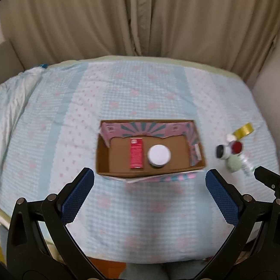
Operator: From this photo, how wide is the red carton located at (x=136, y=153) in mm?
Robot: 42 mm
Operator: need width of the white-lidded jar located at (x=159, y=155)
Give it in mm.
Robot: 75 mm
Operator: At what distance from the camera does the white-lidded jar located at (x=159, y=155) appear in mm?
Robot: 413 mm
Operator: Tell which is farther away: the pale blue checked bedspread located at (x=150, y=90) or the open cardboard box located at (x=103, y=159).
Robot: The pale blue checked bedspread
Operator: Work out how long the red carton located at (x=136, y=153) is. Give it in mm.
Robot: 102 mm
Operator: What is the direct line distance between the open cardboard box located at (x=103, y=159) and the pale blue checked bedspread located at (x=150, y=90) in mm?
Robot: 401 mm
